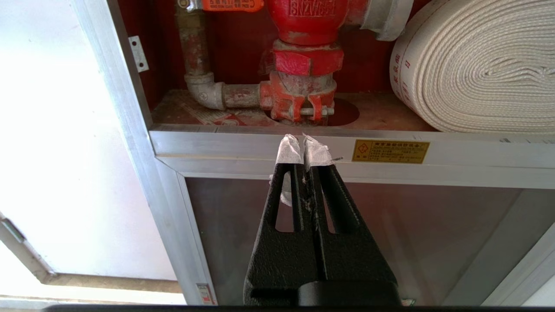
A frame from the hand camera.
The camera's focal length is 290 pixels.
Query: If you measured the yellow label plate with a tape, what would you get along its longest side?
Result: 94 mm
